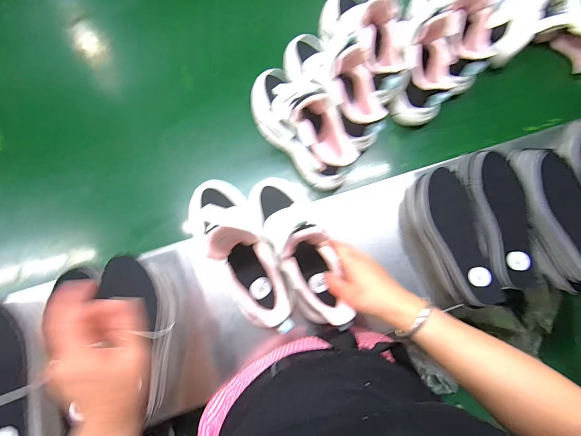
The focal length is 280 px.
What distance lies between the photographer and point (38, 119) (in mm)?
538

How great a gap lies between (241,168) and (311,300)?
0.284 meters

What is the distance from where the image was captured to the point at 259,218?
0.420m

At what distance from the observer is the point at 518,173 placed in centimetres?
46.4

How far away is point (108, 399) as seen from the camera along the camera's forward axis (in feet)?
0.762

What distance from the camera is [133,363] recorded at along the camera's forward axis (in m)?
0.246

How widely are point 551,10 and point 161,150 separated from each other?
812 mm

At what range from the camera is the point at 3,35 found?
0.518 meters

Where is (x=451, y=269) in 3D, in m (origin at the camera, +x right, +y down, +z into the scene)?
(0.242, 0.077, 0.427)

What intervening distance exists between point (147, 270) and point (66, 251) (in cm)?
19.5

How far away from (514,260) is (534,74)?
17.84 inches

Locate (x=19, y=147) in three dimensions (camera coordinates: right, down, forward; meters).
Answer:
(-0.482, -0.125, 0.506)

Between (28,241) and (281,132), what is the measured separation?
0.454m

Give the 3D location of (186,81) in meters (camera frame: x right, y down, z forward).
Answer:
(-0.193, -0.252, 0.526)

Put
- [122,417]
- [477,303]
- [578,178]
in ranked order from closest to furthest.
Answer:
[122,417], [477,303], [578,178]

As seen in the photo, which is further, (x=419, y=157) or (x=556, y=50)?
(x=556, y=50)

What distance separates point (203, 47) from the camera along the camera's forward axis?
22.03 inches

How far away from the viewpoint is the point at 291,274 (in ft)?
1.193

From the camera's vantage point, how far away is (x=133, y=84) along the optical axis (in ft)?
1.675

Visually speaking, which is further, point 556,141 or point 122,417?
point 556,141

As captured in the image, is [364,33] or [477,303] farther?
[364,33]

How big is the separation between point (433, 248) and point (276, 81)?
1.242 feet

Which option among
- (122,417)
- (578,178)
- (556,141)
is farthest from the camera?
(556,141)
